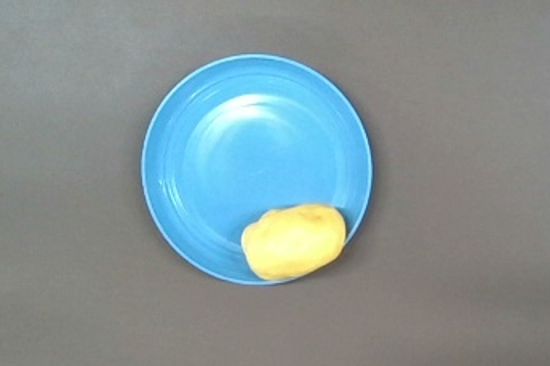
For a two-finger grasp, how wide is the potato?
5.8 centimeters
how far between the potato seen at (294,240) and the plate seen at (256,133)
10.8 centimeters
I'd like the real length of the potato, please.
8.7 centimeters
